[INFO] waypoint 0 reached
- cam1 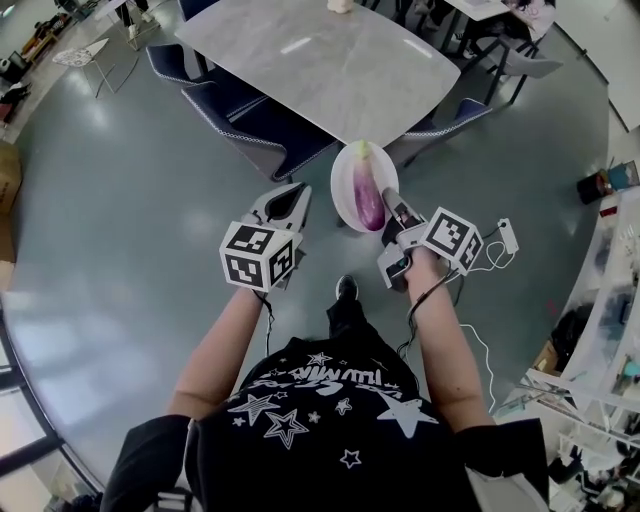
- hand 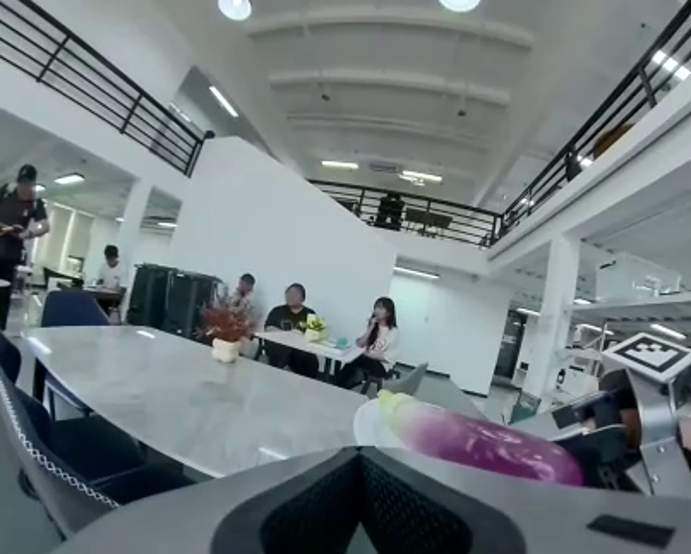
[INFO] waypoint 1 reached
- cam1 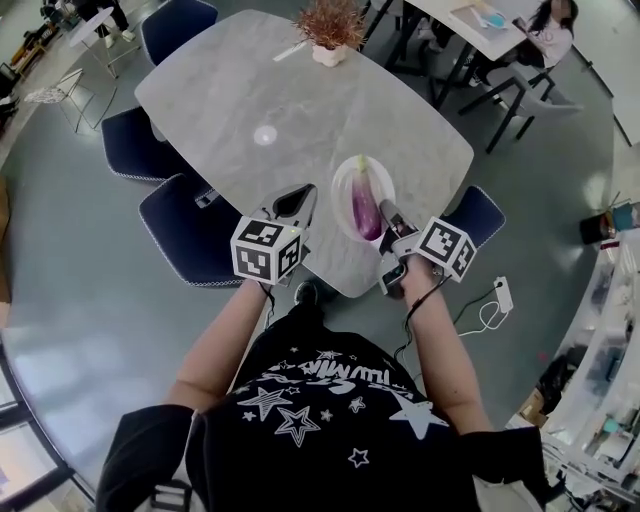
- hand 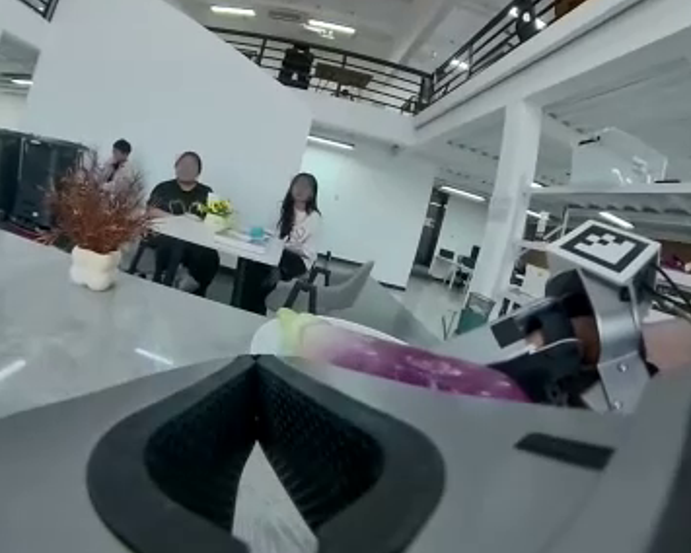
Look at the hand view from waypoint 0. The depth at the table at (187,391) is 58 cm.
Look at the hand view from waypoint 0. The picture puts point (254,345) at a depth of 193 cm.
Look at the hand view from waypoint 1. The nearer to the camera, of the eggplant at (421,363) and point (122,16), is the eggplant at (421,363).
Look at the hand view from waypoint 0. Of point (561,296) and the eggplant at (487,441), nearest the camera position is the eggplant at (487,441).
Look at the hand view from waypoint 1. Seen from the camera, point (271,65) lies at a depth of 412 cm.
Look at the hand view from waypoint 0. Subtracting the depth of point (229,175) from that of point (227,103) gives 98 cm.
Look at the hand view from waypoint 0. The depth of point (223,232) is 407 cm.
